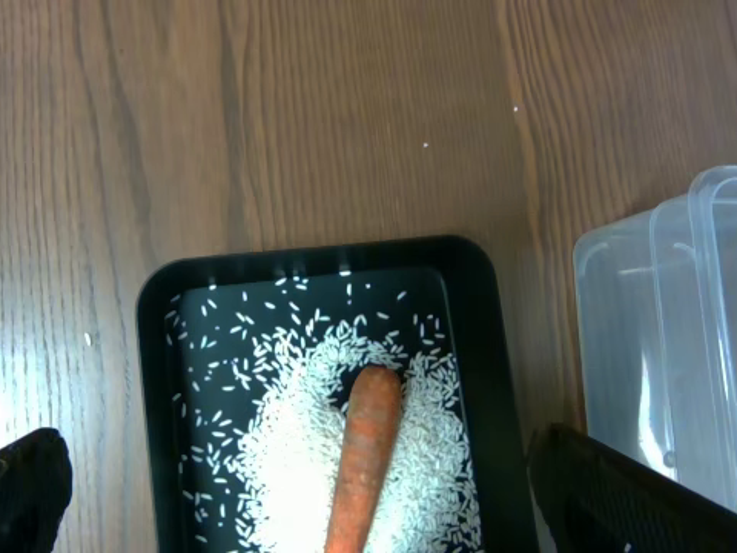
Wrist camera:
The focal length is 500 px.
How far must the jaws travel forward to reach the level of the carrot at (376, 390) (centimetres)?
Approximately 14.0 cm

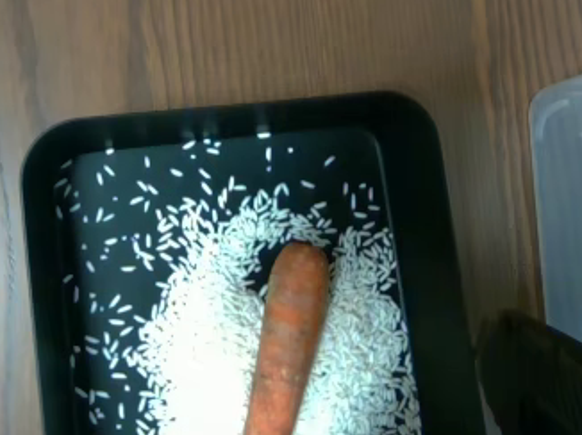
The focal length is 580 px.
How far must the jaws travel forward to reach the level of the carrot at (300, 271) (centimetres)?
Approximately 14.0 cm

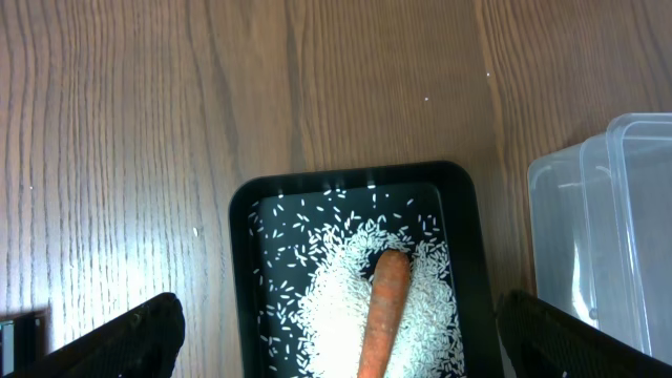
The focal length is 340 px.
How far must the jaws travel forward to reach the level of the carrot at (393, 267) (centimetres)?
Approximately 14.0 cm

